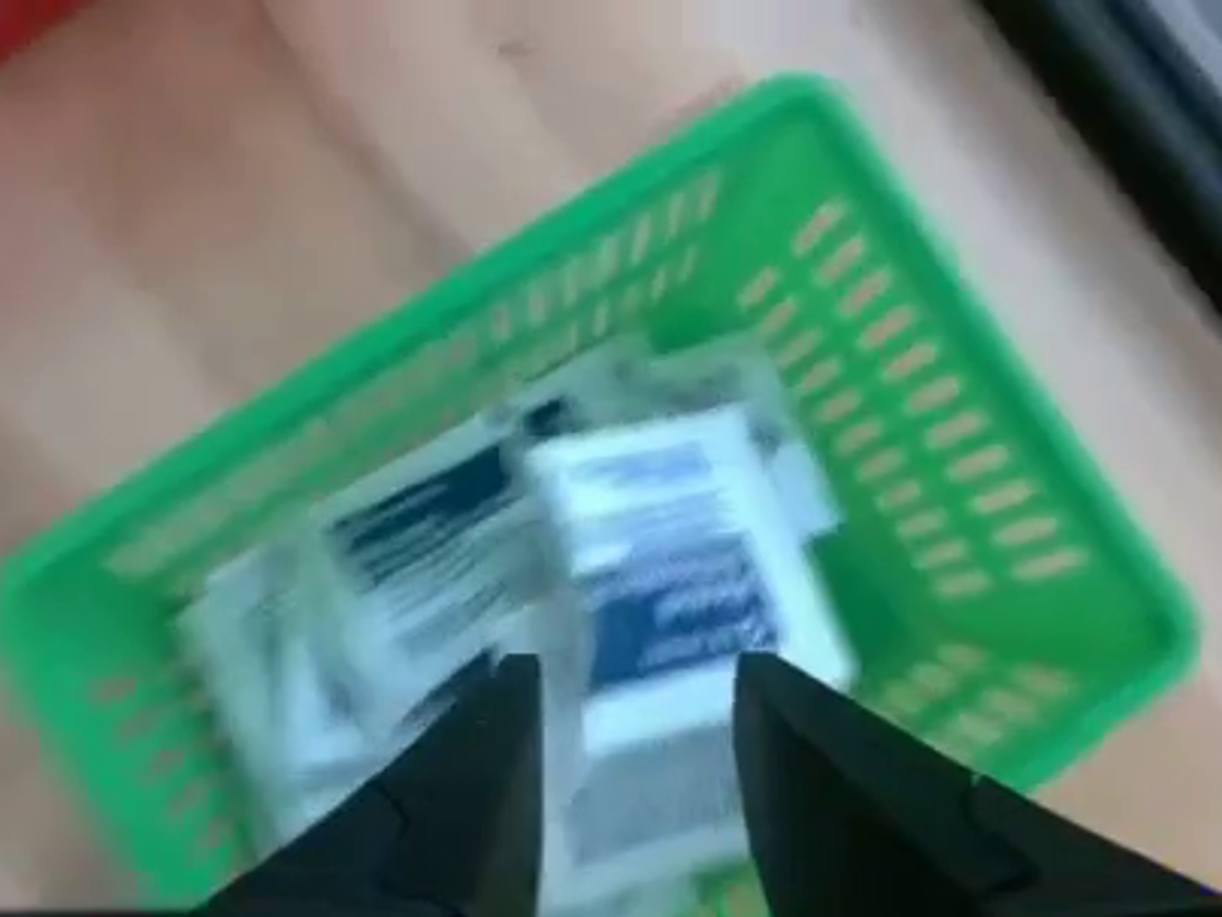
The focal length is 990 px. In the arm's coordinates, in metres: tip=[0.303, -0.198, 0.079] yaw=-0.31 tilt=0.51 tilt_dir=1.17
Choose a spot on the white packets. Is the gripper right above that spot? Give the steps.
White packets: pixel (660, 546)
Going straight down, the gripper lands at: (621, 704)
Offset right in the image ≈ 0.007 m
Offset up in the image ≈ 0.024 m
Image right, in the arm's axes = (cos(yaw), sin(yaw)) = (cos(-0.31), sin(-0.31)) = (0.952, -0.305)
Image up, in the arm's axes = (-sin(yaw), cos(yaw)) = (0.305, 0.952)
Move = offset right * image right + offset up * image up = 0.007 * (0.952, -0.305) + 0.024 * (0.305, 0.952) = (0.014, 0.021) m
Goal = tip + move = (0.303, -0.198) + (0.014, 0.021) = (0.317, -0.177) m
Distance to move = sqrt(0.014^2 + 0.021^2) = 0.025 m
Lined up (within 0.02 m)? 0.025 >= 0.02, so no
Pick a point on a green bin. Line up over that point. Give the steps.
Green bin: pixel (1026, 455)
Going straight down, the gripper lands at: (621, 704)
Offset right in the image ≈ 0.065 m
Offset up in the image ≈ 0.040 m
Image right, in the arm's axes = (cos(yaw), sin(yaw)) = (cos(-0.31), sin(-0.31)) = (0.952, -0.305)
Image up, in the arm's axes = (-sin(yaw), cos(yaw)) = (0.305, 0.952)
Move = offset right * image right + offset up * image up = 0.065 * (0.952, -0.305) + 0.040 * (0.305, 0.952) = (0.074, 0.018) m
Goal = tip + move = (0.303, -0.198) + (0.074, 0.018) = (0.377, -0.180) m
Distance to move = sqrt(0.074^2 + 0.018^2) = 0.076 m
Already lined up (within 0.02 m)? 0.076 >= 0.02, so no
